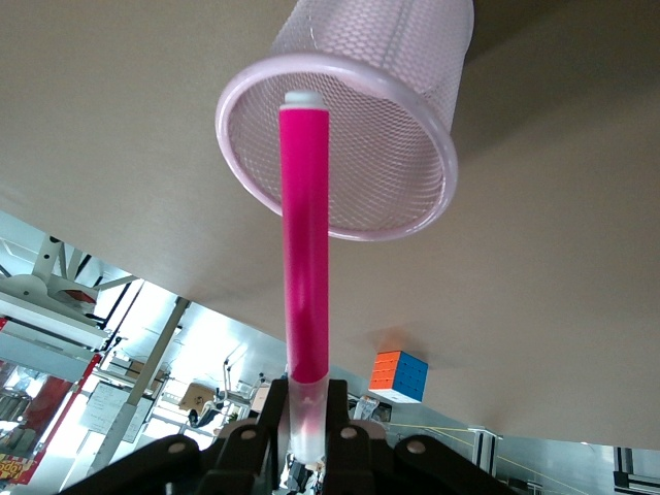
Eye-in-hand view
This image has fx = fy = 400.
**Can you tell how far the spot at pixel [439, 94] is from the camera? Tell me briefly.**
Approximately 13.2 cm.

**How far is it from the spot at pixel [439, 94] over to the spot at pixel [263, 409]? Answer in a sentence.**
It's about 12.1 cm.

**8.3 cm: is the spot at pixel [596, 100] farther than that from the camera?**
Yes

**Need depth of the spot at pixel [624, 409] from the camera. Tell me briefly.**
Maybe 54.2 cm.

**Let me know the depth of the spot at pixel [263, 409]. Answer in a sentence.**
Its depth is about 13.4 cm.

